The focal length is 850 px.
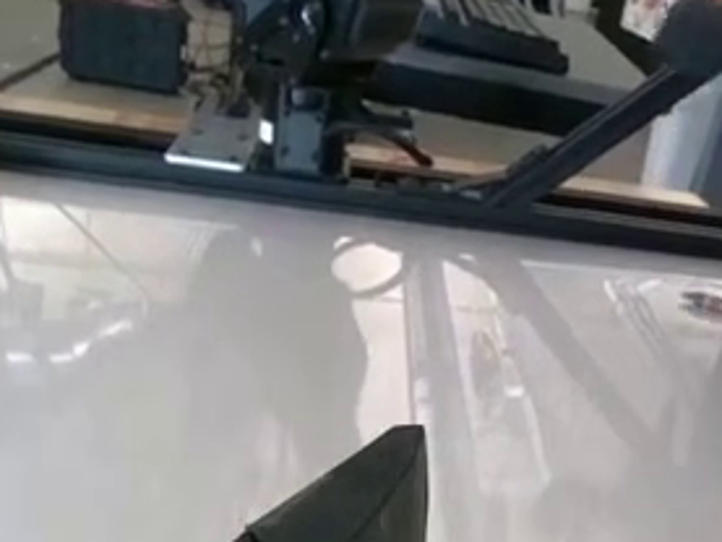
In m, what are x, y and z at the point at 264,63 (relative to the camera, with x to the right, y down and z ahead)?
(-0.058, -0.131, 0.563)

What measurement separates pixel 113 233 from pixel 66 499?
0.754 ft

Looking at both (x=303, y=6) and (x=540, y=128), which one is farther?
(x=540, y=128)

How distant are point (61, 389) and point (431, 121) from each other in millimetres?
525

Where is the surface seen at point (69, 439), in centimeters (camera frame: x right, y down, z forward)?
(-10.2, 6.1, 32.0)

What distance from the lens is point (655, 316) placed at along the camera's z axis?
483 mm

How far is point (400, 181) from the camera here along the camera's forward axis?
0.584 metres

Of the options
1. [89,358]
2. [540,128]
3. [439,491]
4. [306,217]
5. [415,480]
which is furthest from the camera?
[540,128]

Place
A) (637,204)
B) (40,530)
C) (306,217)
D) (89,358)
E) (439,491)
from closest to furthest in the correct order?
(40,530) → (439,491) → (89,358) → (306,217) → (637,204)

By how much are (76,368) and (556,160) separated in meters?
0.332

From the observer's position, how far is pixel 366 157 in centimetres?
60.9

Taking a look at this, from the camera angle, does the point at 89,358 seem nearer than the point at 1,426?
No

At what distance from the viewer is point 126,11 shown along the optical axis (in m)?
3.586

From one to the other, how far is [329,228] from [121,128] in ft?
0.560

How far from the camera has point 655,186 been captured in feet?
2.208

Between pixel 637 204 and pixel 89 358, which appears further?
pixel 637 204

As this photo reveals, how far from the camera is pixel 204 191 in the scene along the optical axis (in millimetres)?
570

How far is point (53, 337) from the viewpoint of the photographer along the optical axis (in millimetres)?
386

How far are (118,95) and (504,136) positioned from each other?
301.6 centimetres

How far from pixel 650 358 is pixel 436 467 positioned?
0.167 m

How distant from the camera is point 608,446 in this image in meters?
0.350

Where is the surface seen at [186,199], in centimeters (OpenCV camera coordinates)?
(-10.5, -4.4, 55.8)

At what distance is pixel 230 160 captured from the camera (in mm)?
573
